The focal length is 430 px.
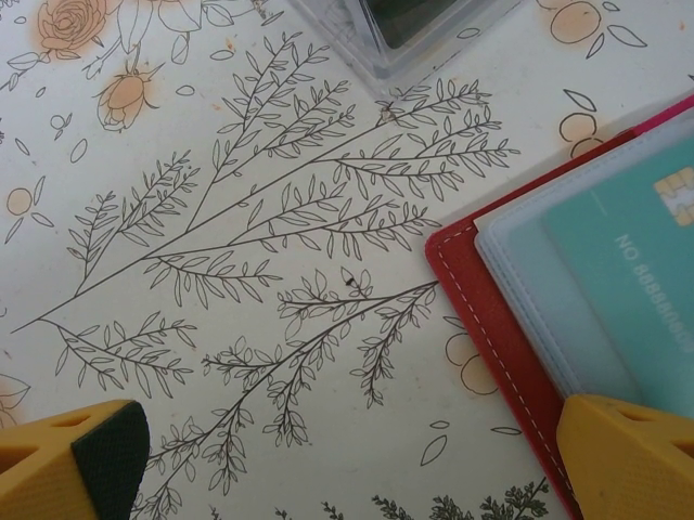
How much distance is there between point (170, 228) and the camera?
0.413 ft

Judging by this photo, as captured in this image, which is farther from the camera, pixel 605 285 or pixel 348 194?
pixel 348 194

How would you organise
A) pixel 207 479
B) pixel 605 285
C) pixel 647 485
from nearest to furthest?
1. pixel 647 485
2. pixel 605 285
3. pixel 207 479

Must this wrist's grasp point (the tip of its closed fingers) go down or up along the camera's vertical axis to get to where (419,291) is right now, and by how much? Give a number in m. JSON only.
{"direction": "up", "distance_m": 0.027}

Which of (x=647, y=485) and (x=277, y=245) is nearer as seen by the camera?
(x=647, y=485)

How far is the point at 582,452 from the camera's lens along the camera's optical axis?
8.4 cm

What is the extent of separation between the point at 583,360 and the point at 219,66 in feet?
0.418

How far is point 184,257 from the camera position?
0.124 meters

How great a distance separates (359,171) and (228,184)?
0.039m

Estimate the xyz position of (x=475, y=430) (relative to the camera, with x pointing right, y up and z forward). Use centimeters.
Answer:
(3.2, -4.2, 10.3)

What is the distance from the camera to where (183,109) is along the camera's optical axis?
0.428 ft

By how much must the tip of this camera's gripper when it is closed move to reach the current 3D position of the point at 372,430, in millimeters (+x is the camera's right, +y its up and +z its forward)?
(6, -8, 14)

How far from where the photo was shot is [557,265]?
0.096 meters

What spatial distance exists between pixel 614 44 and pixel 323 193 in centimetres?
8.5

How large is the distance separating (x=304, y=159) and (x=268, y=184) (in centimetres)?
1.2

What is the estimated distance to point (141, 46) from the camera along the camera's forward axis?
137 millimetres

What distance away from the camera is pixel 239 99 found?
0.418 feet

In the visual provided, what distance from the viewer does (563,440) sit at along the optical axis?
92mm

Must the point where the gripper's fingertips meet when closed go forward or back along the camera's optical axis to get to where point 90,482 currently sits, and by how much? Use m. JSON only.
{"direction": "back", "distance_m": 0.018}

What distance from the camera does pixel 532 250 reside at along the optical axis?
0.321 feet

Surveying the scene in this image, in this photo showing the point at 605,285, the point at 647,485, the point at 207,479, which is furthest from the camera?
the point at 207,479

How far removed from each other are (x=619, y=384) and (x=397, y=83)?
0.091m

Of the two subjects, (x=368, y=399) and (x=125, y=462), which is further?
(x=368, y=399)

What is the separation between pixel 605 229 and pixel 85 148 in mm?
150

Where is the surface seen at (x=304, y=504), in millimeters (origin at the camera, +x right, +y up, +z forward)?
(-10, -62, 108)

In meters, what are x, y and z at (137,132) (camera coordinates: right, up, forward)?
(-0.064, 0.040, 0.132)

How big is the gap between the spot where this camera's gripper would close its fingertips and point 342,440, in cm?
1.9
